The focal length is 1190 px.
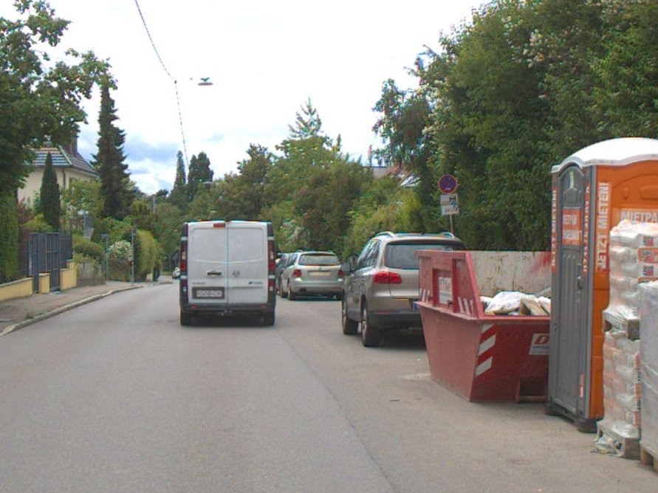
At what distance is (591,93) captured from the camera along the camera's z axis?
18.7 m

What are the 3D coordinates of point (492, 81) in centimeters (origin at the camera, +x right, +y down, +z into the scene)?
(299, -288, 2204)

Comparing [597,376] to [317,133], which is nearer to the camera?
[597,376]

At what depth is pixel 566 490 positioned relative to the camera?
25.1 feet

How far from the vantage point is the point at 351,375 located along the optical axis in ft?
45.9

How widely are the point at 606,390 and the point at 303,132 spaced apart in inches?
2612

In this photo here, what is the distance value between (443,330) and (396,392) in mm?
1148

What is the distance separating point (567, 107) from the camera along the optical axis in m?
19.8

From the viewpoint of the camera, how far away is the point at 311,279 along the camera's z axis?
119 ft

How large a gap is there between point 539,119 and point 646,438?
1450 cm

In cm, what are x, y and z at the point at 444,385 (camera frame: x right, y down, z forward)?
(124, 144, 1308)

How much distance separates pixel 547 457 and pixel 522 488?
4.07 ft

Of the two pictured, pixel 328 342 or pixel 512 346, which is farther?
pixel 328 342

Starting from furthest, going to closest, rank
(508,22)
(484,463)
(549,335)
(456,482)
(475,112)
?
(475,112) > (508,22) > (549,335) > (484,463) > (456,482)

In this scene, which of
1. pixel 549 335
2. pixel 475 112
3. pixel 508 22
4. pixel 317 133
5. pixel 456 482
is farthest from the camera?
pixel 317 133

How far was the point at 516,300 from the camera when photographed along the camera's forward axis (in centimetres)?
1306

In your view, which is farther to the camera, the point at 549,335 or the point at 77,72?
the point at 77,72

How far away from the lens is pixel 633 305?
9131mm

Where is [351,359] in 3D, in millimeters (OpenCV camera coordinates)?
(299, 1437, 16017)

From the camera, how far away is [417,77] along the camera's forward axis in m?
32.6

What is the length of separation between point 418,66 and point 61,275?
17.7 meters

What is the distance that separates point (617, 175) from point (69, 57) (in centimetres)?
1952

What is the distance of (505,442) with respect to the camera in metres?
9.41
